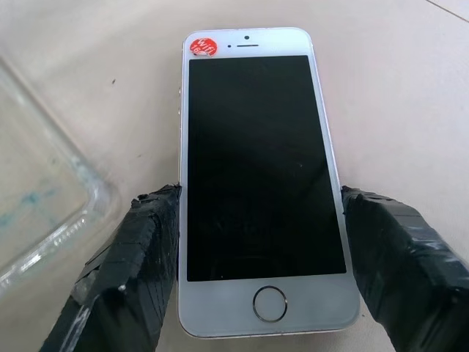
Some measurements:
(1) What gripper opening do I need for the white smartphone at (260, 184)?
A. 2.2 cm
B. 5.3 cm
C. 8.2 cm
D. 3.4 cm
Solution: B. 5.3 cm
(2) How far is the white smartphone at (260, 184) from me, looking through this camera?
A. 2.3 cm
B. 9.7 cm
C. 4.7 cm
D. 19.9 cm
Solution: B. 9.7 cm
